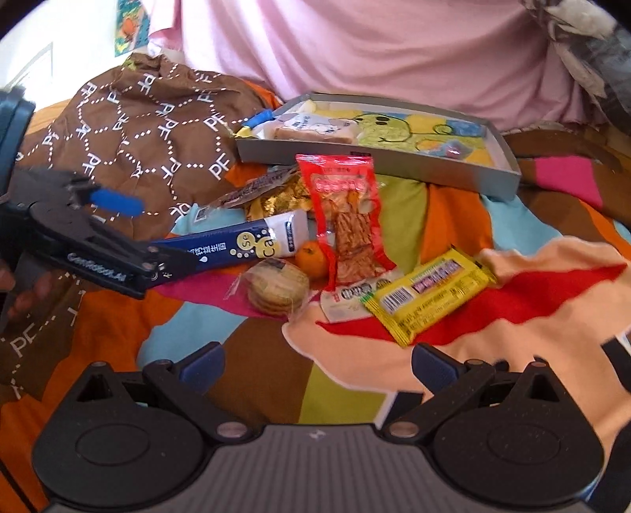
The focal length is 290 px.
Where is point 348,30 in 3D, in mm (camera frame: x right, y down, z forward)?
(56, -461, 412)

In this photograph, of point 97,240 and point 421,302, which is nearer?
point 97,240

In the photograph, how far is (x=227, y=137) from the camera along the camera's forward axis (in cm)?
36.5

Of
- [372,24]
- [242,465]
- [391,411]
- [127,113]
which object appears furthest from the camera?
[372,24]

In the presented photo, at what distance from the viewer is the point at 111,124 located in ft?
1.094

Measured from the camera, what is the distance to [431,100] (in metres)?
0.439

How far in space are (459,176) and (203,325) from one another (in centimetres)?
28.9

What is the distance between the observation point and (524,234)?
0.244 metres

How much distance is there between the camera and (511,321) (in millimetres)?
183

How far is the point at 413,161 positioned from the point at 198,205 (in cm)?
25.0

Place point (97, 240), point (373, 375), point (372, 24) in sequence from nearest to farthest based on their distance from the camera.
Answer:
point (97, 240) < point (373, 375) < point (372, 24)

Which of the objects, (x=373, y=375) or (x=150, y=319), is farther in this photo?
(x=150, y=319)

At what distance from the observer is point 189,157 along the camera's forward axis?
33.8cm

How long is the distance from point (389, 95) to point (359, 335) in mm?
455

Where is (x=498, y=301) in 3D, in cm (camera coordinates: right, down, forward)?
(14.6, 2.2, 20.6)

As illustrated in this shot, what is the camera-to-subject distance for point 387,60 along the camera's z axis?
421 mm

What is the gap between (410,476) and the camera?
1.63 inches

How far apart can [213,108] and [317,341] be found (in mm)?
376

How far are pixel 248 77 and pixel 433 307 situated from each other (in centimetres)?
55.2

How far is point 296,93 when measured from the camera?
49.9cm

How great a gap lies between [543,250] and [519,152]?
201mm

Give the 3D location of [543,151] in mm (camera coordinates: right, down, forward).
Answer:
(313, -171, 293)

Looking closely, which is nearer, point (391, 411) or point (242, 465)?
point (242, 465)
